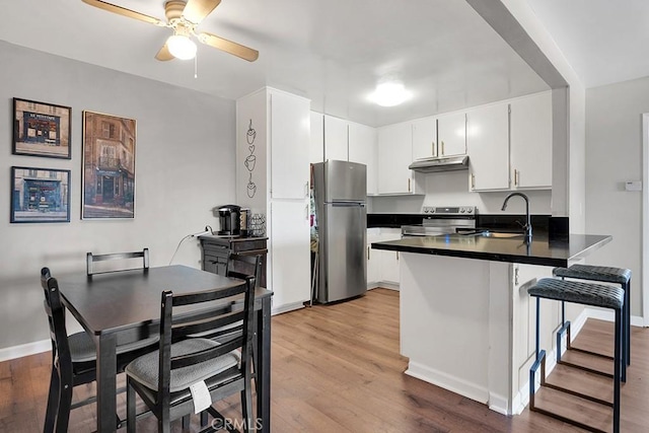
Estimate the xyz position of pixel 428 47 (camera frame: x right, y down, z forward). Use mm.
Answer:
(831, -1354, 2689)

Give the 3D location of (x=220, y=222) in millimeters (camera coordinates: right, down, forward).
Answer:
(-1158, 68, 3750)

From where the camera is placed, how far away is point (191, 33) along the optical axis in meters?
2.17

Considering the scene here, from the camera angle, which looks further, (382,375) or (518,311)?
(382,375)

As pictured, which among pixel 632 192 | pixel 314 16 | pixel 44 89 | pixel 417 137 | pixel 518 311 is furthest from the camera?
pixel 417 137

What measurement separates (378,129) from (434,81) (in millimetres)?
1811

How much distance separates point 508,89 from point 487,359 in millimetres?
2967

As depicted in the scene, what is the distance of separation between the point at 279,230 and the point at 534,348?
2.48 m

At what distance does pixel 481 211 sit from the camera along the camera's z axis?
4.48 m

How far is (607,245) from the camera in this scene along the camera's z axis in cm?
346

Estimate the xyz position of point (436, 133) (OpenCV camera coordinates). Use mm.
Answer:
(1517, -1126, 4555)

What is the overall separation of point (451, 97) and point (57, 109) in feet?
12.7

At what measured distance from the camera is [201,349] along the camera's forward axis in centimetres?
159

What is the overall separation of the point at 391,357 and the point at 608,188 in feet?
9.47

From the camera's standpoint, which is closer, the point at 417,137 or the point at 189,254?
the point at 189,254

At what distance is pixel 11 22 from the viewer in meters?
2.32

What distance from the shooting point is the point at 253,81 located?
339 cm

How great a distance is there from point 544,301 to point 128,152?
142 inches

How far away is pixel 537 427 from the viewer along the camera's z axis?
1.74 m

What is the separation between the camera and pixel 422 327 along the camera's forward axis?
2213 millimetres

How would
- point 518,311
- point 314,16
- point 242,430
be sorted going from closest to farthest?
point 242,430, point 518,311, point 314,16

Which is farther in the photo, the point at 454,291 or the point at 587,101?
the point at 587,101

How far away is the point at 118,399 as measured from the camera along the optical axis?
2.05 meters
